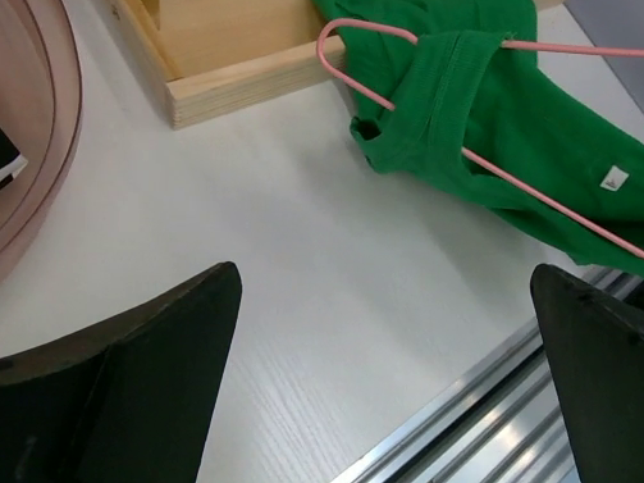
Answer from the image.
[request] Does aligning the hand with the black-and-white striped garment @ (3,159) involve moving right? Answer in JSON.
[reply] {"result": false}
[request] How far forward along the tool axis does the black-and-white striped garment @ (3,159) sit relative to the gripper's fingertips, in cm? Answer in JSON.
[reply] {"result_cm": 15.5}
